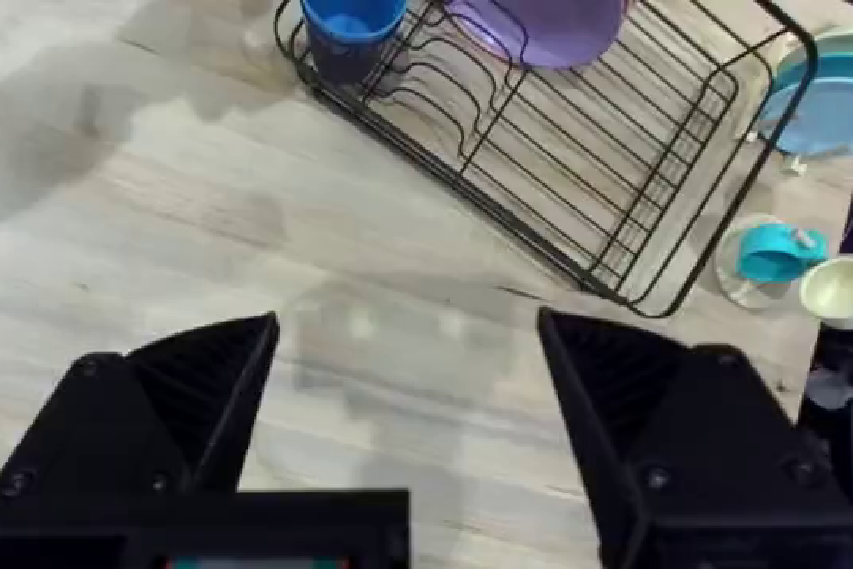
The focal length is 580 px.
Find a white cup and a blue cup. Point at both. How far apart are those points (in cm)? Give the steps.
White cup: at (847, 297), depth ~ 48.5 cm
Blue cup: at (784, 250), depth ~ 51.0 cm
Difference in the image plane ~ 5.5 cm
Depth difference = 51.0 - 48.5 = 2.5 cm
Straight-line distance = sqrt(difference in the image plane**2 + depth difference**2) = sqrt(5.5**2 + 2.5**2) = 6.0 cm
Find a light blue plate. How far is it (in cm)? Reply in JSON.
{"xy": [844, 124], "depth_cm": 54.2}
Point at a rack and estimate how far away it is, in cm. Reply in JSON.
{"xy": [585, 152], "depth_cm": 56.9}
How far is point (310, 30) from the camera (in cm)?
41.9
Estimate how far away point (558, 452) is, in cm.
56.1
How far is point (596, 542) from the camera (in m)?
0.57
